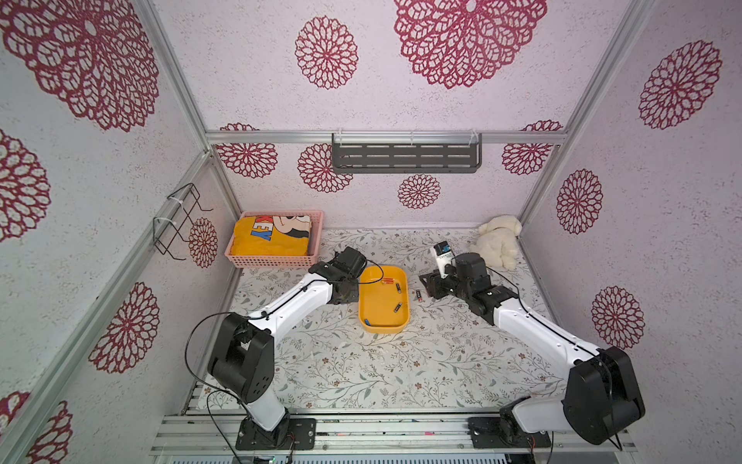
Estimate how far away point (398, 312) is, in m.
0.99
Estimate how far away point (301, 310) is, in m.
0.54
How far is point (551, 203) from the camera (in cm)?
108.3
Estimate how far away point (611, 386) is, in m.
0.47
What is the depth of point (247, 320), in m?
0.48
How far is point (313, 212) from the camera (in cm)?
120.2
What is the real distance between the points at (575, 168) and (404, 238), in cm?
63.3
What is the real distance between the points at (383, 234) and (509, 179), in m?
0.54
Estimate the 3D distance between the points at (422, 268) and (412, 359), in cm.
36.1
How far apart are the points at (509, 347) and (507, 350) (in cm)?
1.6
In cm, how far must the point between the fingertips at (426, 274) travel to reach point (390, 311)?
21.0
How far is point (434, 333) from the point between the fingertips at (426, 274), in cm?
21.8
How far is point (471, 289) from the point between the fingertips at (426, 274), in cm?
22.4
